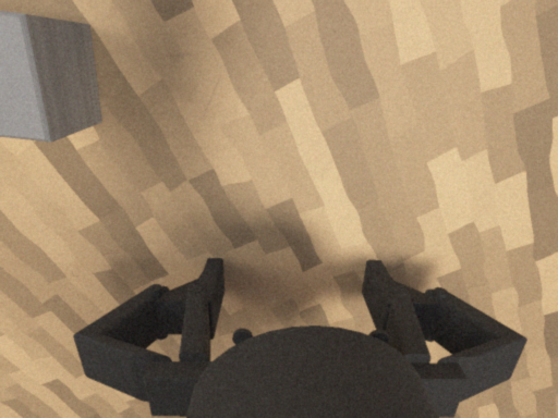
Measured from the camera, the block at (46, 77) is 80 millimeters away.
As for pixel (307, 24) and pixel (40, 52), the farther away is pixel (307, 24).
Between pixel (119, 7) and pixel (510, 182), the one more in the foreground is pixel (119, 7).
The distance from the camera to pixel (461, 344) is 109 millimeters.
The photo places pixel (338, 124) at a depth of 111 millimeters.
